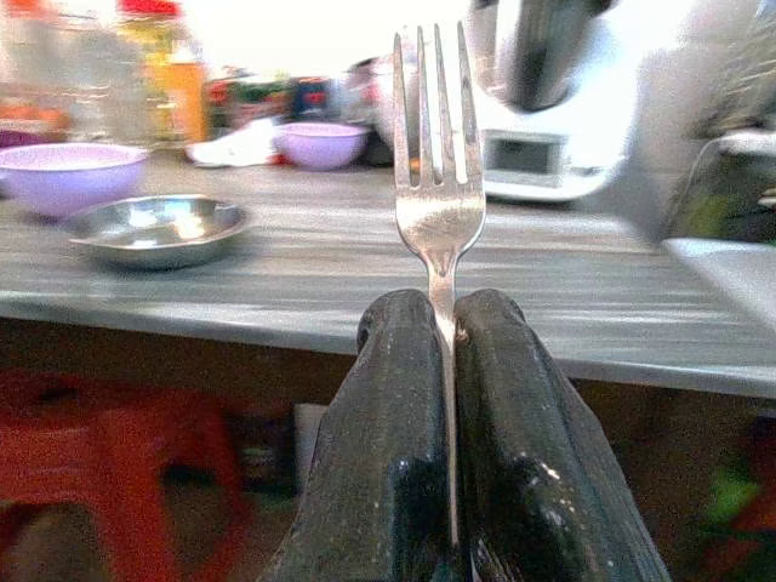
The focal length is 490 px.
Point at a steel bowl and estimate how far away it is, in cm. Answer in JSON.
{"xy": [176, 230], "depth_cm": 48.6}
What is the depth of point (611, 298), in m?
0.42
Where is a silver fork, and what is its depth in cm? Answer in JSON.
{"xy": [440, 212], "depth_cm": 12.2}
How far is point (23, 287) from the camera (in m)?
0.38
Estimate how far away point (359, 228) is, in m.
0.55
